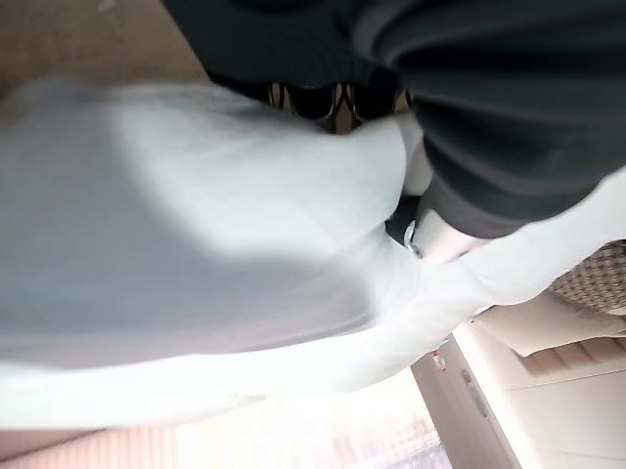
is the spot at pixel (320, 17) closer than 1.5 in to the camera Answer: Nope
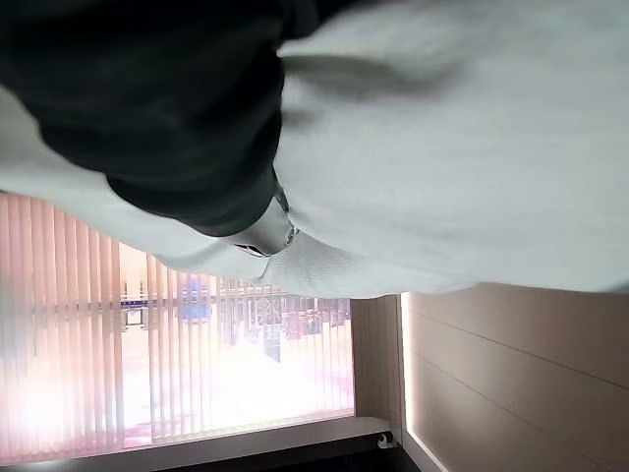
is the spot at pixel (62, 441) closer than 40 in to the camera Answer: Nope
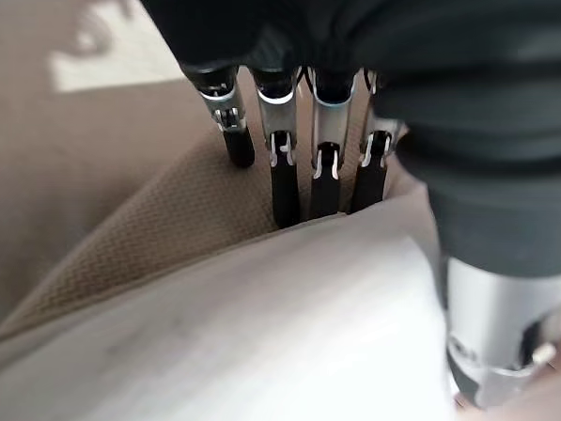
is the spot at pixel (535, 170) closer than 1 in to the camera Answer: Nope
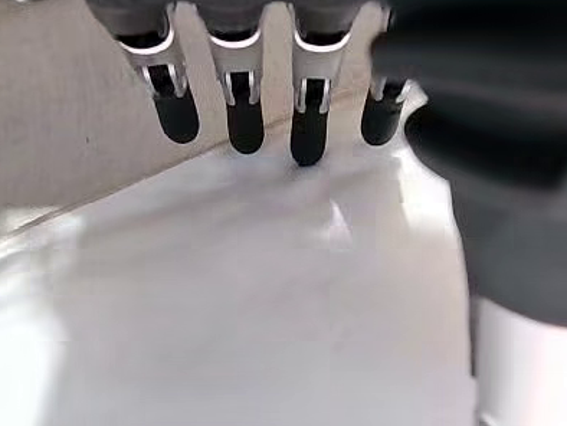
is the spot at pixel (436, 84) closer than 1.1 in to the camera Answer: Nope
